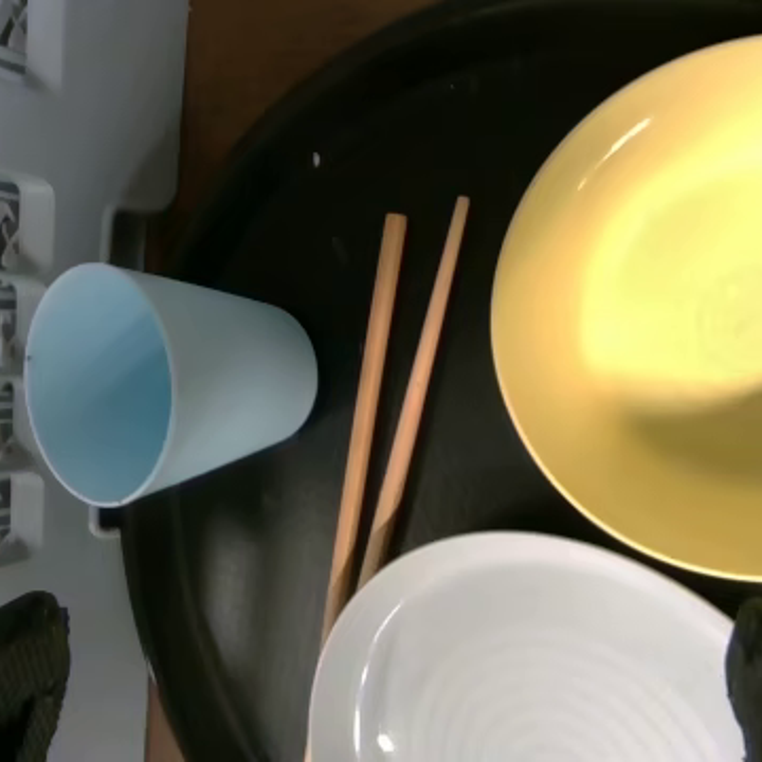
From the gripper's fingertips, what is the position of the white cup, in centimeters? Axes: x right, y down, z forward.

-10.0, -1.7, 16.1

